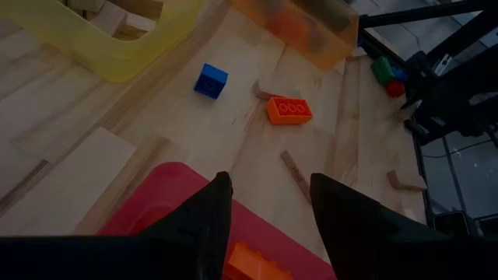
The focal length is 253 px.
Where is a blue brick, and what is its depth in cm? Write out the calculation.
Location: (210, 81)
Edges: (205, 95), (217, 69)
Apparent span = √((217 − 205)² + (95 − 69)²) = 29 px
Physical span ≈ 3.6 cm
Distance = focal length × physical span ÷ apparent span = 253 × 3.6 ÷ 29 = 31.4 cm
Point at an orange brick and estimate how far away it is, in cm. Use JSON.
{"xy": [290, 111], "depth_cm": 35.1}
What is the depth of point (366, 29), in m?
0.712
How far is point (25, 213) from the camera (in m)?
0.184
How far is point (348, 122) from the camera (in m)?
0.446
